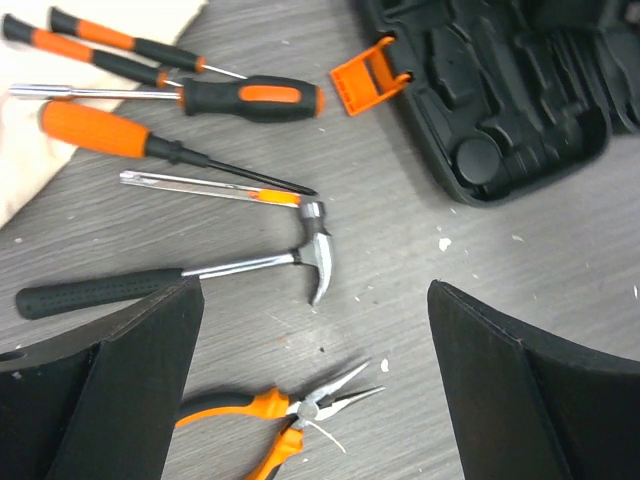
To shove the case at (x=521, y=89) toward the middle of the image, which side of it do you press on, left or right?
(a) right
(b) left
(a)
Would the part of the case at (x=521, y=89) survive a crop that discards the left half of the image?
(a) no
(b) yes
(b)
